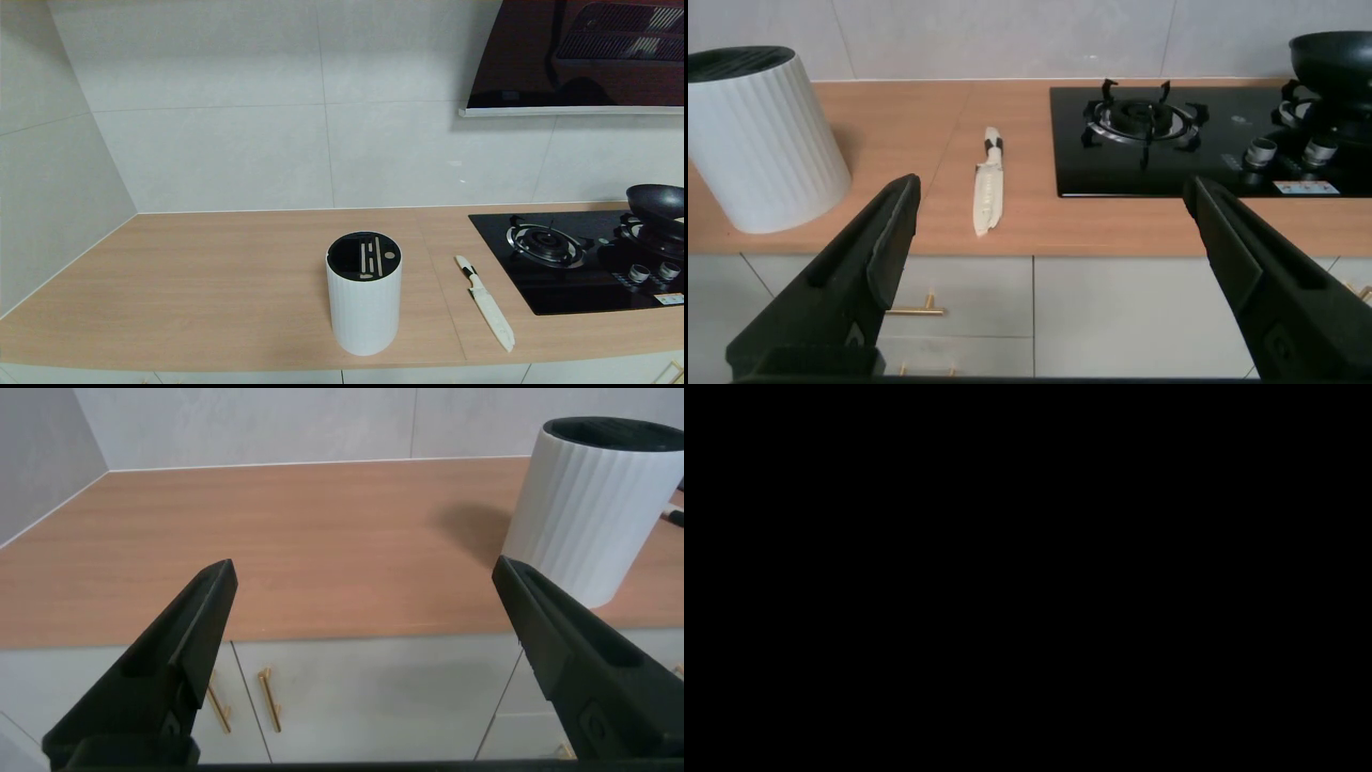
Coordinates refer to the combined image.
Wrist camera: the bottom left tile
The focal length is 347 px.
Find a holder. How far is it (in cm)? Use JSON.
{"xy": [593, 506], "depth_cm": 33.1}
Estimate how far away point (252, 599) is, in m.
0.427
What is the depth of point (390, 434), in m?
0.800
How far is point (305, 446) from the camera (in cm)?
81.4
